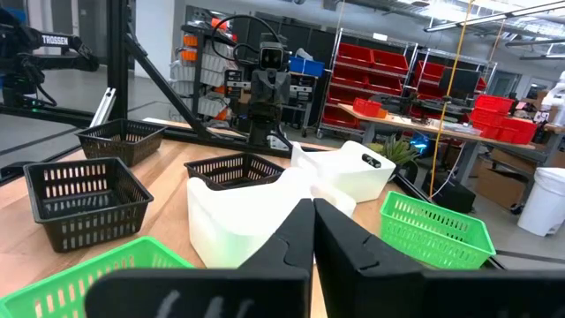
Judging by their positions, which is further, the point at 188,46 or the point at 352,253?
the point at 188,46

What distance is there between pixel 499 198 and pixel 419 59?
2.397 meters

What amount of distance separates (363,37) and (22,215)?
4.763 metres

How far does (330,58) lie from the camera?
14.607 feet

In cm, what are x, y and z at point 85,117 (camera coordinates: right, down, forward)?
(-50.9, -10.8, 72.2)

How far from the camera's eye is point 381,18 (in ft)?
14.607

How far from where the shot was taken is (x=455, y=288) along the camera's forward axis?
0.034m

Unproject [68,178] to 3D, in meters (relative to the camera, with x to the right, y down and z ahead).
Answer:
(-0.306, 0.027, 0.400)

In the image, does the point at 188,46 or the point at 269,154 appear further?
the point at 188,46

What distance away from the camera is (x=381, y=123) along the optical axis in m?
2.483

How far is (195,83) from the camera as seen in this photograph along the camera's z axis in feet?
9.158

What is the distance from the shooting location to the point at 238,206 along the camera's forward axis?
407 millimetres

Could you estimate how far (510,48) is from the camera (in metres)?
4.363

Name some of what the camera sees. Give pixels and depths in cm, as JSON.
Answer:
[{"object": "white basket", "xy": [243, 212], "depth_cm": 41.4}]

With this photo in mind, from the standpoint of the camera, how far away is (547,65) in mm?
4289

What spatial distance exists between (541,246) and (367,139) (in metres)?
1.680

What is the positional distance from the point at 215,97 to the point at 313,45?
2.166 m

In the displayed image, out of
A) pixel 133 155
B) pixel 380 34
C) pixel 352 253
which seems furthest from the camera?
pixel 380 34
